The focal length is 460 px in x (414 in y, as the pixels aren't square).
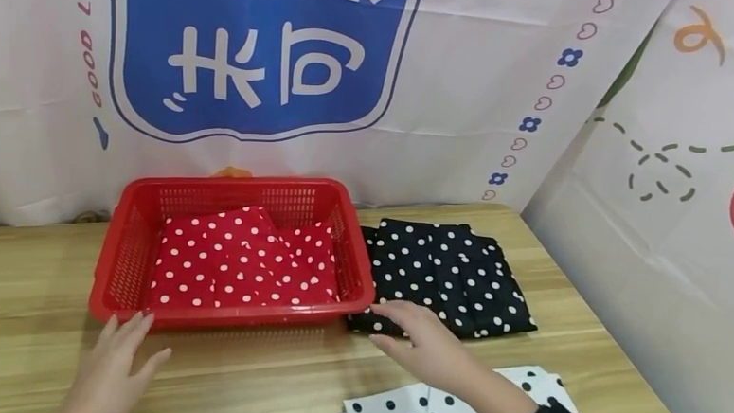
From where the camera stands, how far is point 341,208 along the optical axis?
70.7 centimetres

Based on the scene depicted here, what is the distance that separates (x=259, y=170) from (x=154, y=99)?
0.21 m

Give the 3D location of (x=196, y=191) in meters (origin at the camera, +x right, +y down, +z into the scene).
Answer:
(-0.274, -0.026, 0.708)

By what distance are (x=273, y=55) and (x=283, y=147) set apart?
172 millimetres

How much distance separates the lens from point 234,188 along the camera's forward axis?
72.4 centimetres

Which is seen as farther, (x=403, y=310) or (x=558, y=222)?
(x=558, y=222)

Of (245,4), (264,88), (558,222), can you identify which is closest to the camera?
(245,4)

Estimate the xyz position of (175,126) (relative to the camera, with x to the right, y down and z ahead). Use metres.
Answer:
(-0.269, -0.125, 0.602)

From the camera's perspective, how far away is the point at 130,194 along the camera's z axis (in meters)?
0.64

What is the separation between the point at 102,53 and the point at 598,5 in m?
0.68

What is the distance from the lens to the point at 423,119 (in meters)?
0.74

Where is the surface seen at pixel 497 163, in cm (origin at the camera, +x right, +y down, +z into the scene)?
(23.8, -9.1, 88.5)

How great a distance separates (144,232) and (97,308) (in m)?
0.18

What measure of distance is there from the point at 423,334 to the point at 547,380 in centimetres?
26.8

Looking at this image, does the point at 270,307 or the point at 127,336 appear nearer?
the point at 127,336

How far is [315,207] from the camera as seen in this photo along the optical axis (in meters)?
0.76

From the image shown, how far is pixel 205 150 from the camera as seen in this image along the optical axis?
0.66m

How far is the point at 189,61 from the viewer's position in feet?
1.75

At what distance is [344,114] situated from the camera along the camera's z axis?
2.325ft

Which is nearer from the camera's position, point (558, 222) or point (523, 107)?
point (523, 107)

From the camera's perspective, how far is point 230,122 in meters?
0.62

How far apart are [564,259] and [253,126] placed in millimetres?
626

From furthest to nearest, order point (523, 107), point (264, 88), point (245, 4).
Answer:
1. point (523, 107)
2. point (264, 88)
3. point (245, 4)
